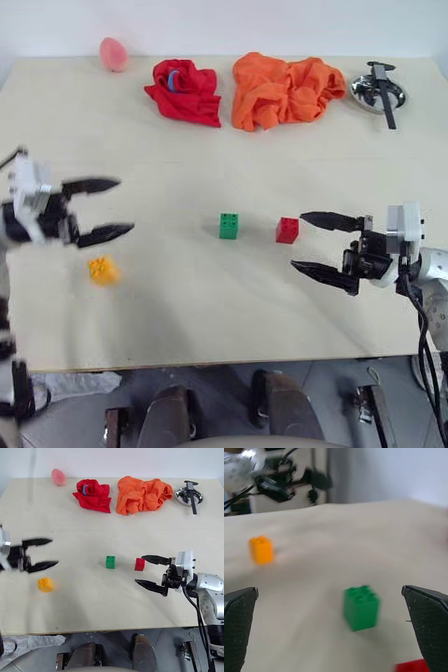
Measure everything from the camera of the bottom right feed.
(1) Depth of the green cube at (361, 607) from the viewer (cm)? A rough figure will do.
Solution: The camera is 22 centimeters from the green cube at (361, 607).
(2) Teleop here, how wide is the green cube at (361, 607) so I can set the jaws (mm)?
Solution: Just about 41 millimeters.
